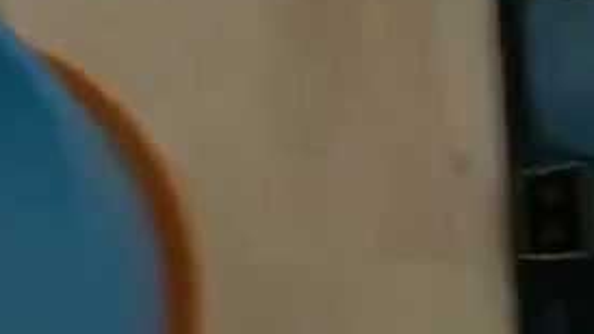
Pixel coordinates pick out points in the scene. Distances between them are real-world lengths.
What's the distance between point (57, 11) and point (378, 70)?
Approximately 155 millimeters

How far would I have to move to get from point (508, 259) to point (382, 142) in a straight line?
Approximately 89 millimeters

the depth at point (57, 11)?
Approximately 309 millimeters

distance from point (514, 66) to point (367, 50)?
Approximately 83 millimeters

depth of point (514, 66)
Approximately 391 millimeters

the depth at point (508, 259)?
Approximately 370 millimeters

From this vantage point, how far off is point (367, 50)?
Approximately 362 millimeters

